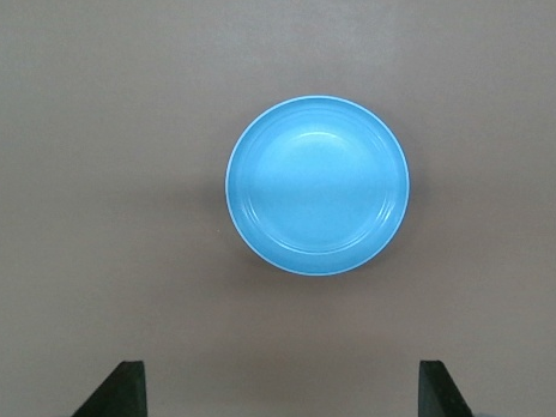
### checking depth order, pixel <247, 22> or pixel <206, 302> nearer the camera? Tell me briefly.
Pixel <247, 22>, I think.

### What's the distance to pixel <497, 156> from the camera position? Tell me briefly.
19.8 in or so.

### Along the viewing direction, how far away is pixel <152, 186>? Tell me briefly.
Somewhere near 21.0 in.

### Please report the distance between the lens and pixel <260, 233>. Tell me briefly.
Estimated at 20.6 in.

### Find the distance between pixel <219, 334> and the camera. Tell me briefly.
The camera is 22.5 in from pixel <219, 334>.

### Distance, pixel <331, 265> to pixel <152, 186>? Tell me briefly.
Somewhere around 8.6 in.

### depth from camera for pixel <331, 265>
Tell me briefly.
That's 20.6 in.

